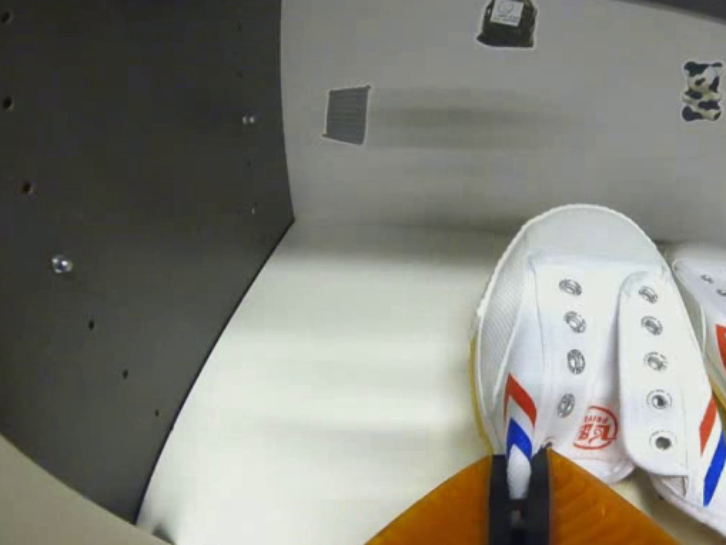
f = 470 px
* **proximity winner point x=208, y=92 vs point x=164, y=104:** point x=164, y=104
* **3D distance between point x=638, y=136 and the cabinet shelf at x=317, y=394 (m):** 0.300
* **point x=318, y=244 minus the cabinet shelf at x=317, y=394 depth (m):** 0.116
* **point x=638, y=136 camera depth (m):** 0.279
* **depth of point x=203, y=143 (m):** 0.231
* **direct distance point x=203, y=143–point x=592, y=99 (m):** 0.259
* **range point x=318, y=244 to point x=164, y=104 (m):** 0.194
